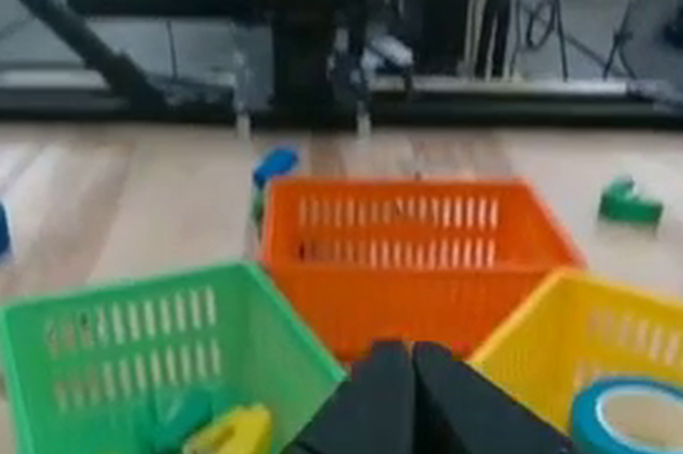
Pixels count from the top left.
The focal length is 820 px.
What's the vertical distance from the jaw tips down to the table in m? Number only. 0.168
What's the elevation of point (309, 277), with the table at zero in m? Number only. 0.050
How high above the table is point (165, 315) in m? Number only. 0.040
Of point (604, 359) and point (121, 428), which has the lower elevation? point (121, 428)
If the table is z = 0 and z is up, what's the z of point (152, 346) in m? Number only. 0.026
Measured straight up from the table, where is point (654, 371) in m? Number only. 0.026
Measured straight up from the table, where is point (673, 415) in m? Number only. 0.027
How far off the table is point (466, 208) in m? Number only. 0.040
